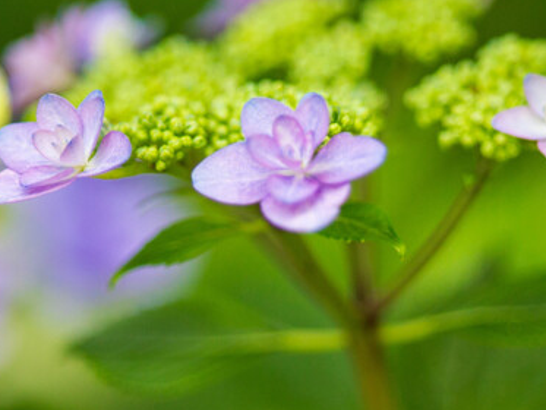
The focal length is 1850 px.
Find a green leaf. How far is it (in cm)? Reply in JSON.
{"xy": [189, 346], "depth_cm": 33.4}
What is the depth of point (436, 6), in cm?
33.6
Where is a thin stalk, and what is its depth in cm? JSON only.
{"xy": [435, 239], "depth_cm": 30.5}
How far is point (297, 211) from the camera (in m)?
0.276
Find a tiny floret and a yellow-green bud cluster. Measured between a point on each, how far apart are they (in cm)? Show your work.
Tiny floret: pixel (290, 164), depth ≈ 28.2 cm
Yellow-green bud cluster: pixel (494, 91), depth ≈ 30.5 cm
Difference across the image ≈ 3.6 cm
Depth difference = 30.5 - 28.2 = 2.3 cm
Straight-line distance = √(difference across the image² + depth difference²) = √(3.6² + 2.3²) = 4.3 cm
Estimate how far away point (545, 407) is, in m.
0.373
